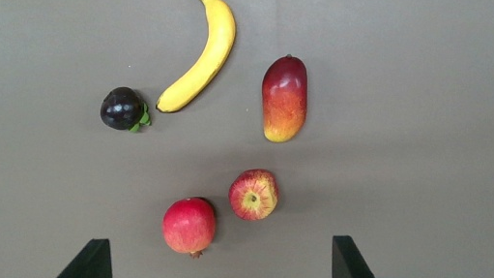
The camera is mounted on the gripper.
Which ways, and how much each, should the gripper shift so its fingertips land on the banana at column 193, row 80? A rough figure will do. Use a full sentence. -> My fingers reach the banana at column 193, row 80 once I move 67 mm left, 62 mm up and 376 mm forward.
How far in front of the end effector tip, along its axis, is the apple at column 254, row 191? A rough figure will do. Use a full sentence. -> To be level with the apple at column 254, row 191, the gripper must still advance 345 mm.
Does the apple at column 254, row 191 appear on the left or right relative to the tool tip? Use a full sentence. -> To bring the tool in line with the apple at column 254, row 191, nudge it right.
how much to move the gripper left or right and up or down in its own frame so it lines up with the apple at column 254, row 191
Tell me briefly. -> Move 19 mm right and 88 mm down.
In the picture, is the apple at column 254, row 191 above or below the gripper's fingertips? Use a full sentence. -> In the picture, the apple at column 254, row 191 is above the gripper's fingertips.
